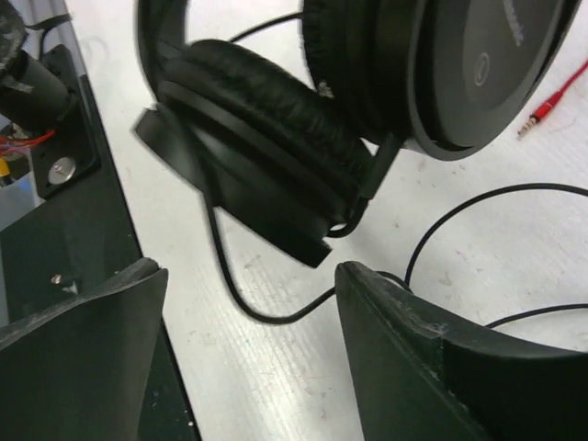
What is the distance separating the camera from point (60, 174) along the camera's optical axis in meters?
0.36

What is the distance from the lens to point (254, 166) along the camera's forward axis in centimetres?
9.1

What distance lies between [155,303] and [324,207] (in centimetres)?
7.1

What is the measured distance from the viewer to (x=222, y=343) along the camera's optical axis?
0.869ft

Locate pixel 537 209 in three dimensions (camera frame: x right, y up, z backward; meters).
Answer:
(0.143, 0.006, -0.247)

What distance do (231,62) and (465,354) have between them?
0.250 ft

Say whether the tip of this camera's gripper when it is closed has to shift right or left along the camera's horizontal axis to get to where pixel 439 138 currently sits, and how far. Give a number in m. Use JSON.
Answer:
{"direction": "right", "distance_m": 0.049}

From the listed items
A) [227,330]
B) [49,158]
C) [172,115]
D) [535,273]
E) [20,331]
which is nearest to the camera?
[20,331]

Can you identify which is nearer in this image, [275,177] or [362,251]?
[275,177]

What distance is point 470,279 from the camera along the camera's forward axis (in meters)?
0.24

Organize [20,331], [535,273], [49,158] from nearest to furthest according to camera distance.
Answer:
[20,331]
[535,273]
[49,158]

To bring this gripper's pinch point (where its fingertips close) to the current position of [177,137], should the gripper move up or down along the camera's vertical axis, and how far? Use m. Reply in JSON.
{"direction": "up", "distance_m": 0.038}

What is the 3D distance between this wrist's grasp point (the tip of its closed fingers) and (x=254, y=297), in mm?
128

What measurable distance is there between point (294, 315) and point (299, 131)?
188 millimetres

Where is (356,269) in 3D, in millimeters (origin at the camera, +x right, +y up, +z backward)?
(20, -16, -131)

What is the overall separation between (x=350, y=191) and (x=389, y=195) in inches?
7.28

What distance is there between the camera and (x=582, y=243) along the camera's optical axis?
9.22 inches

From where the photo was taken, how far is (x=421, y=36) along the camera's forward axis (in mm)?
74

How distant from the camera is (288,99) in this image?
3.48 inches

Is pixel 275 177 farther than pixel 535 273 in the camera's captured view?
No

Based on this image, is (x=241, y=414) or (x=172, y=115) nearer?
(x=172, y=115)

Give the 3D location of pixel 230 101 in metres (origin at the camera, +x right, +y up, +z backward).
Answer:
(-0.015, 0.027, -0.089)

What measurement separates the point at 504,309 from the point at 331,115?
0.629 feet

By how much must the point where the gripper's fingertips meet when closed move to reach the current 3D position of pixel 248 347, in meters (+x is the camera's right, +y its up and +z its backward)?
(-0.013, -0.065, -0.111)

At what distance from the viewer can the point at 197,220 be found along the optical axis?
30.8cm

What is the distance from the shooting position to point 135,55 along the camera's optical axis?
407 mm

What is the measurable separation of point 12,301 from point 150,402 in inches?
6.62
